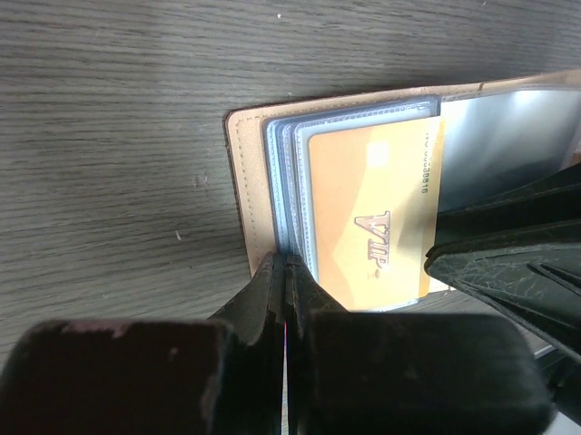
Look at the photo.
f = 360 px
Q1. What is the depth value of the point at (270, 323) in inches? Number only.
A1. 3.0

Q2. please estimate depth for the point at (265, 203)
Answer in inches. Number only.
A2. 5.4

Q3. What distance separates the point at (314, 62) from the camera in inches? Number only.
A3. 5.2

